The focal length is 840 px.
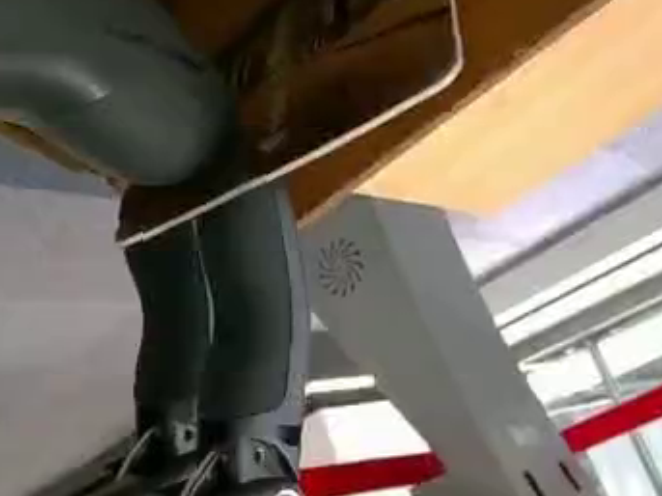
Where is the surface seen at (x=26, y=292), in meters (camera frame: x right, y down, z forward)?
(-0.863, 0.124, 2.275)

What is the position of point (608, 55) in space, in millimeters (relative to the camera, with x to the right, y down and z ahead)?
(143, -100, 468)

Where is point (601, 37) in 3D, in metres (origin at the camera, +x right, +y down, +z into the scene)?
(0.133, -0.104, 0.447)

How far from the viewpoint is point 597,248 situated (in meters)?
3.385

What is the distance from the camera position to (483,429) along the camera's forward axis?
117.3 centimetres

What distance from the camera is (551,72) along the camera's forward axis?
46.2cm

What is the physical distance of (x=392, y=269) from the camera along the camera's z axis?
50.78 inches

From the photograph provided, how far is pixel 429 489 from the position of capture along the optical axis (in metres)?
1.215

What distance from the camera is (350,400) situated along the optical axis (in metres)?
3.506

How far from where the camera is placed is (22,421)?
3.324 m

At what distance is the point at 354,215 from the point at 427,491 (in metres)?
0.437

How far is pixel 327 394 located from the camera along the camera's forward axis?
342.0 cm

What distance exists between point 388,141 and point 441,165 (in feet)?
1.200

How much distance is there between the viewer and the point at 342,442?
3315 millimetres
